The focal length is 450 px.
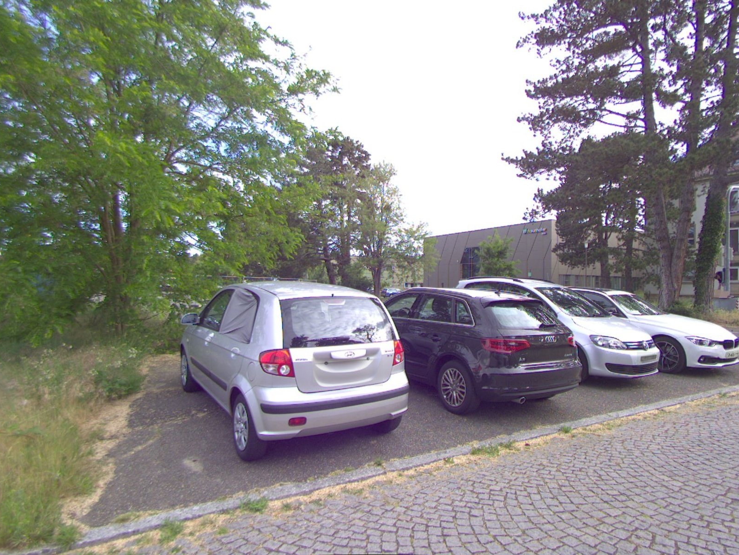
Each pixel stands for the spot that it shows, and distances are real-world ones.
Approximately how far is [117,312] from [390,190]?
41.0 m

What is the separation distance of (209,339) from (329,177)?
21.0 ft

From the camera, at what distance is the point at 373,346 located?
4.15 m

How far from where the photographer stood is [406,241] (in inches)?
2051

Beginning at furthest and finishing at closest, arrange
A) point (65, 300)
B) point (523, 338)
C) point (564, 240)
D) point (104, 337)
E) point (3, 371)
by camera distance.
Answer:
point (564, 240), point (104, 337), point (65, 300), point (3, 371), point (523, 338)

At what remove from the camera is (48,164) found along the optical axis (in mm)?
7467

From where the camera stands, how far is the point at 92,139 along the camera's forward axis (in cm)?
516

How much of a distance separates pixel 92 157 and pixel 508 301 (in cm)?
602

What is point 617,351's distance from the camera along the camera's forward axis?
6.82 m

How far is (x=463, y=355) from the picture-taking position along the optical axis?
5.28 metres

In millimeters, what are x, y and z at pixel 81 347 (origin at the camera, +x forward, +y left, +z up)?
(7168, 4506, -1046)

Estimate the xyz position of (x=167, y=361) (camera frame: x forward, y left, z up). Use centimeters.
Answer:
(766, 339, -135)

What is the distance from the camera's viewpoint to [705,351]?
26.2ft

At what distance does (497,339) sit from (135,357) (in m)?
5.47

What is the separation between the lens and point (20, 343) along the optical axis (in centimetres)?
713

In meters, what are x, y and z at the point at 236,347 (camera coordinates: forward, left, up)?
(4.07, 1.19, -0.59)

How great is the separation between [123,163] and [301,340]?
3.17 meters

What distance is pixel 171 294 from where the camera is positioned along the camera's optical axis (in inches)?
315

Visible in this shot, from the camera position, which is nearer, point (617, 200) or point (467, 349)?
point (467, 349)

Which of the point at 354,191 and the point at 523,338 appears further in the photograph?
the point at 354,191

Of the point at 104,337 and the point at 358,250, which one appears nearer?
the point at 104,337

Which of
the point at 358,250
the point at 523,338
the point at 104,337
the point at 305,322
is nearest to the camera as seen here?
the point at 305,322

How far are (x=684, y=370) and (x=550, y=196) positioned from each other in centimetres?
1112
